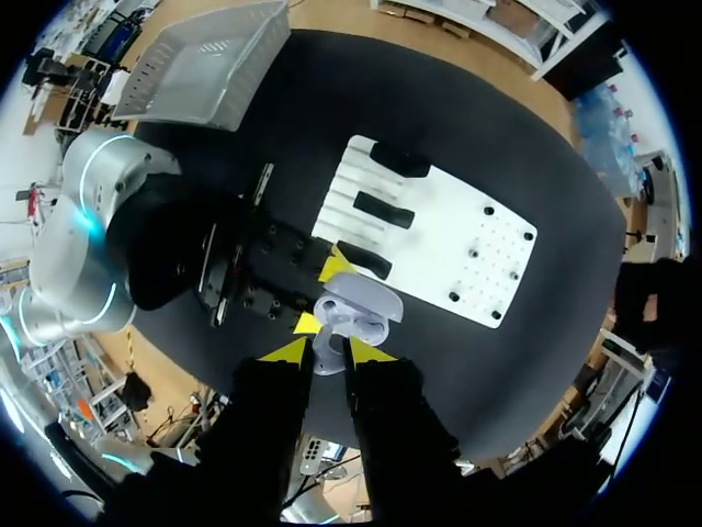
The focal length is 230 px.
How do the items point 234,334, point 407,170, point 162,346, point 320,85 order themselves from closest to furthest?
point 407,170
point 320,85
point 234,334
point 162,346

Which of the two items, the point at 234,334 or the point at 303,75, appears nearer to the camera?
the point at 303,75

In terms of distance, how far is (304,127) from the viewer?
0.273 m

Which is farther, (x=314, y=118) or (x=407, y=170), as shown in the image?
(x=314, y=118)

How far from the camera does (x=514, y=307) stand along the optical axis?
267 millimetres

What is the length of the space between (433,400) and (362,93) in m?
0.474

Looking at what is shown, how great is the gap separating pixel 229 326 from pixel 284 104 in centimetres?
33.9

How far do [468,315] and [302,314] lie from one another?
0.788ft

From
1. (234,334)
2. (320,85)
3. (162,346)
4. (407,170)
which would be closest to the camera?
(407,170)

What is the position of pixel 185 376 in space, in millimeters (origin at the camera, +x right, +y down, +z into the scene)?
(-1183, 940, 1357)

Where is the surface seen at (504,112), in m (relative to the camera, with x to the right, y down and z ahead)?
(0.253, -0.218, 0.231)

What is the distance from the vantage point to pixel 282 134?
27.8cm

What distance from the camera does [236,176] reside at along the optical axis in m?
0.293

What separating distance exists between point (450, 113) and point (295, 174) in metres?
0.229

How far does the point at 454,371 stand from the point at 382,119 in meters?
0.377

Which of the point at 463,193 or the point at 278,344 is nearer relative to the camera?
the point at 463,193

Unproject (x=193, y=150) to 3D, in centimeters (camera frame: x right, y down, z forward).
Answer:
(-23.2, -17.1, 29.5)

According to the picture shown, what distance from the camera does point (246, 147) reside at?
0.286 m

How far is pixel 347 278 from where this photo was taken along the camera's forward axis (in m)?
0.131

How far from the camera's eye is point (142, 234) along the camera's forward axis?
80 millimetres

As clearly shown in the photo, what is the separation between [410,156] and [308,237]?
17.1cm

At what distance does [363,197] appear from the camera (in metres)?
0.246

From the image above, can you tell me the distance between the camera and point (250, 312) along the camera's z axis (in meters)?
0.314
